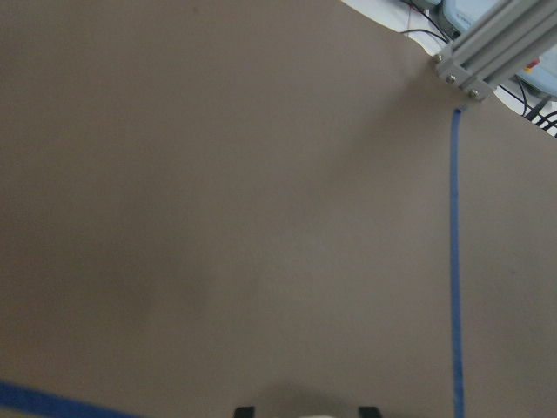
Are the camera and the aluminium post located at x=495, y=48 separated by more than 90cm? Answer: nope
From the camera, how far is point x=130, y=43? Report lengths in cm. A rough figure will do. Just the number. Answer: 29
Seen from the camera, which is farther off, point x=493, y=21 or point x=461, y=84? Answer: point x=461, y=84
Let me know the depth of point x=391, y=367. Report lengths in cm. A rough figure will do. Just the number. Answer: 29
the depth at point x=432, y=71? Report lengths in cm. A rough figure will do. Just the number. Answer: 44
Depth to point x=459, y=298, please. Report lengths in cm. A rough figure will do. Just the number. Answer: 34
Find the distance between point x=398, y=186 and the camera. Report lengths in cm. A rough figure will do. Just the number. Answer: 36
